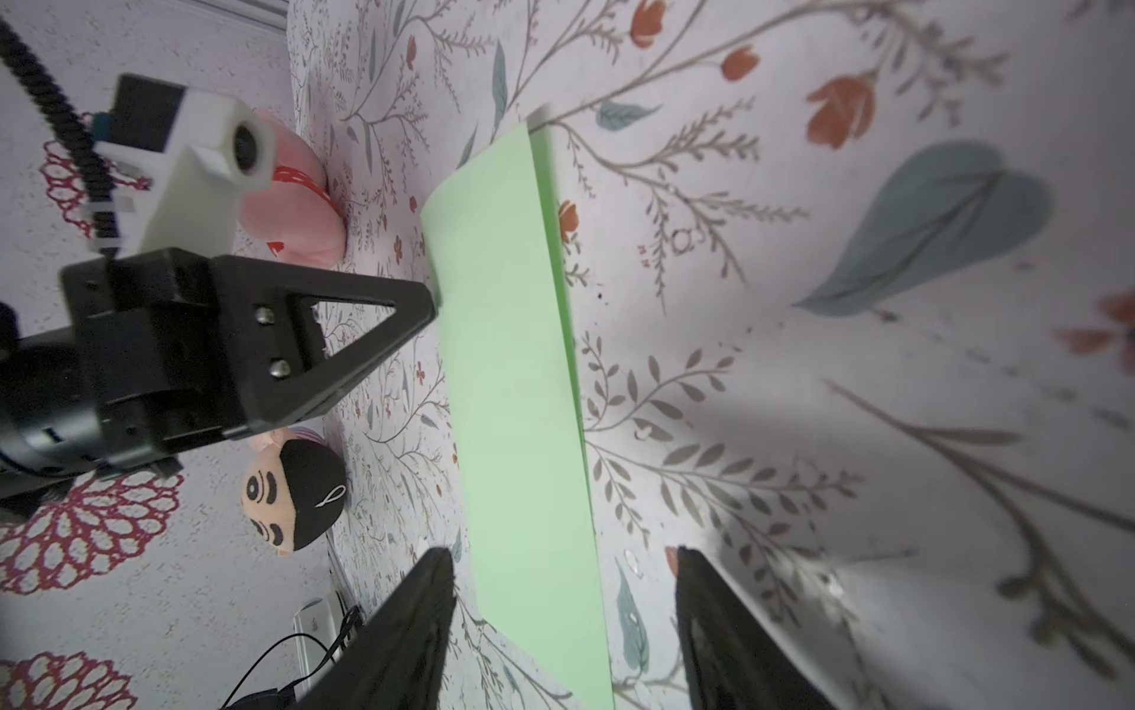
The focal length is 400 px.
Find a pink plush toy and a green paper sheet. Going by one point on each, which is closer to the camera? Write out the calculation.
Pink plush toy: pixel (289, 215), depth: about 32.2 cm
Green paper sheet: pixel (502, 306), depth: about 16.6 cm
Depths: 16.6 < 32.2
Closer: green paper sheet
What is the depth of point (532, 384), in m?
0.155
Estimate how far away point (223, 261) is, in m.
0.154
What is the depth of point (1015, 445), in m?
0.060
